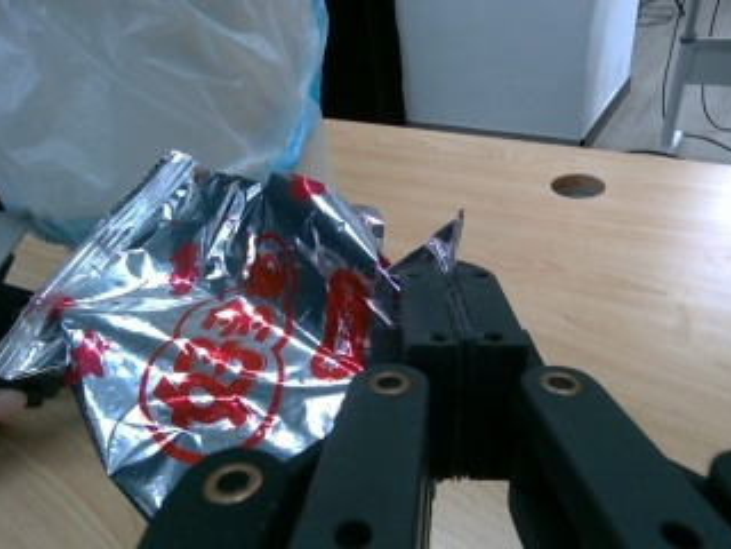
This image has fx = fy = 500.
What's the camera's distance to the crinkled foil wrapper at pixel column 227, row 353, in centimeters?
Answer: Approx. 12.9cm.
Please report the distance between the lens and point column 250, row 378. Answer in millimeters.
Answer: Approx. 122mm.
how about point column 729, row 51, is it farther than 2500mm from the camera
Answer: No.
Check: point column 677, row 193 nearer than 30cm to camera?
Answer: No.
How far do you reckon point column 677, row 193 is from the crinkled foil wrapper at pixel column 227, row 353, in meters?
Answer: Approx. 0.436m.
